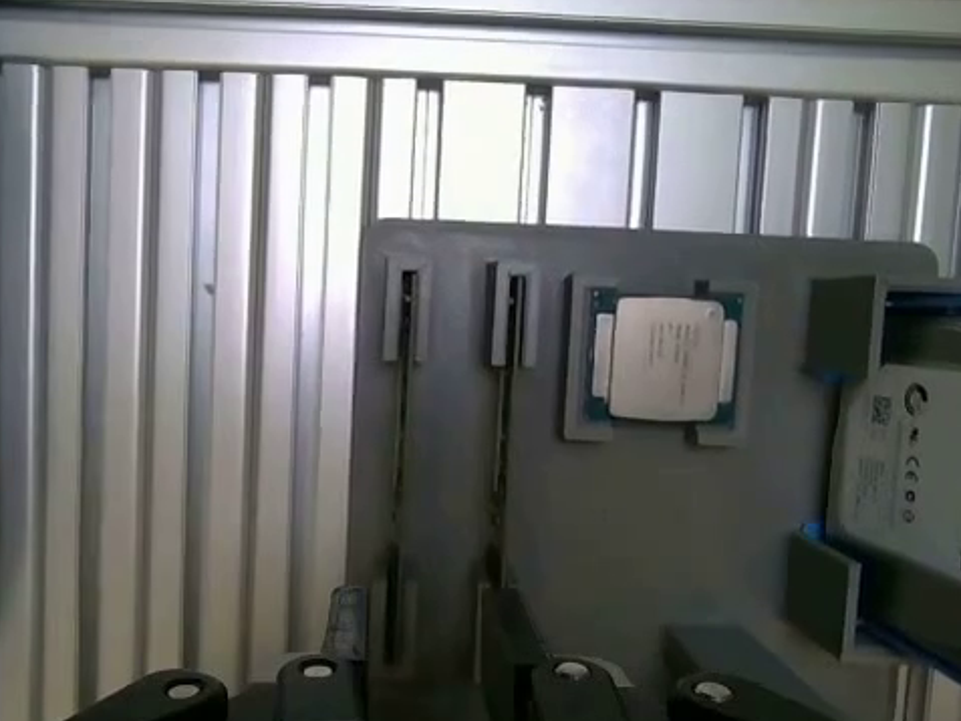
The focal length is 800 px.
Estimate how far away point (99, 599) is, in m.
0.301
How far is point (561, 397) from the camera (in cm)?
28.6
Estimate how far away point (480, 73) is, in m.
0.287
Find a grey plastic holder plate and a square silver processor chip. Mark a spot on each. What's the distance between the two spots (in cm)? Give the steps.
Grey plastic holder plate: pixel (647, 528), depth ≈ 28.9 cm
Square silver processor chip: pixel (661, 367), depth ≈ 27.3 cm
Gap in the image plane ≈ 5.9 cm
Depth gap = 28.9 − 27.3 = 1.6 cm
Total distance = √(gap in the image plane² + depth gap²) = √(5.9² + 1.6²) = 6.1 cm
